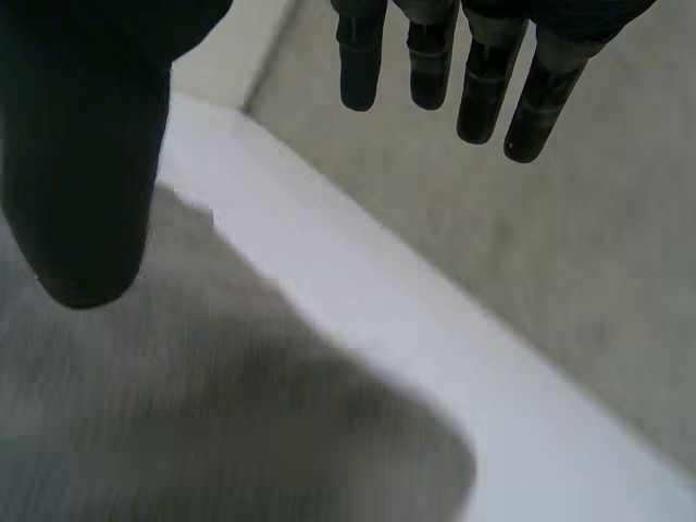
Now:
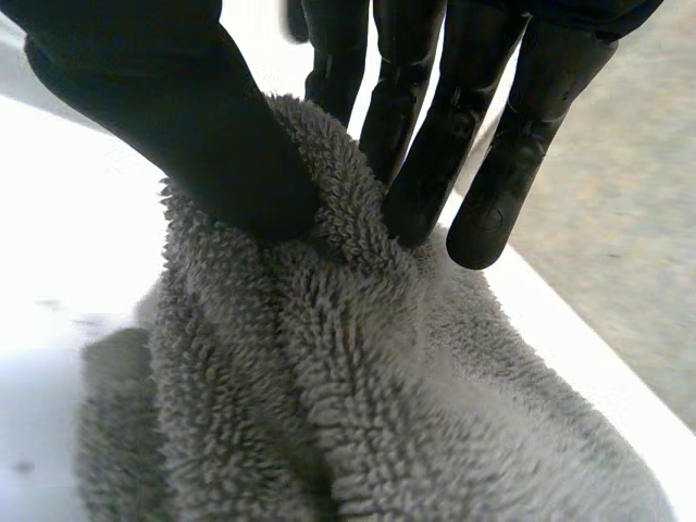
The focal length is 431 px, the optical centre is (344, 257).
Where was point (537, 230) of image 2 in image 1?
[327, 144]
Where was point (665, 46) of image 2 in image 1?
out of view
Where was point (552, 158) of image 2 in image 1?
[328, 74]
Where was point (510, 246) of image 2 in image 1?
[308, 163]
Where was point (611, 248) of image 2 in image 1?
[384, 149]
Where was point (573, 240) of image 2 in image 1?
[355, 148]
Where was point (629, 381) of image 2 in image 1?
[404, 257]
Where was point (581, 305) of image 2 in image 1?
[369, 204]
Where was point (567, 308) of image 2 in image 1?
[357, 209]
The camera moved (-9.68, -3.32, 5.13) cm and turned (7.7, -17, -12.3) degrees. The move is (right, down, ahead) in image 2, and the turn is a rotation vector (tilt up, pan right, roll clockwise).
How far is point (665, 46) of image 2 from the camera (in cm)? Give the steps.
Same point in image 1: out of view, so can't triangulate
Depth by eye ≈ 65.2 cm
